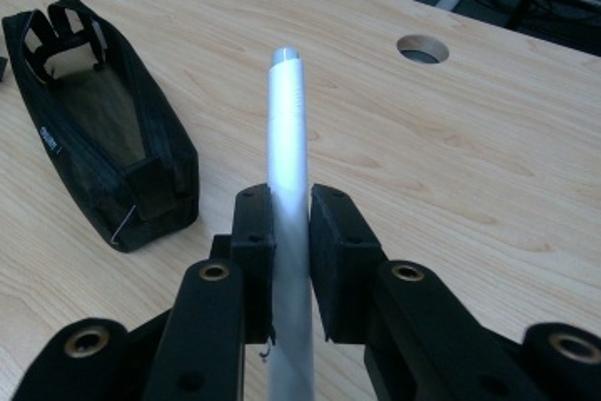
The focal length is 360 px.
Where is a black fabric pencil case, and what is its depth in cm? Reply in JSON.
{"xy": [119, 147], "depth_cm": 27.3}
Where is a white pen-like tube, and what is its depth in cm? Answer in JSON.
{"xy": [291, 383], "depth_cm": 9.2}
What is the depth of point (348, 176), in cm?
26.1
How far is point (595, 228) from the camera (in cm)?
23.8
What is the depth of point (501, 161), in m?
0.270
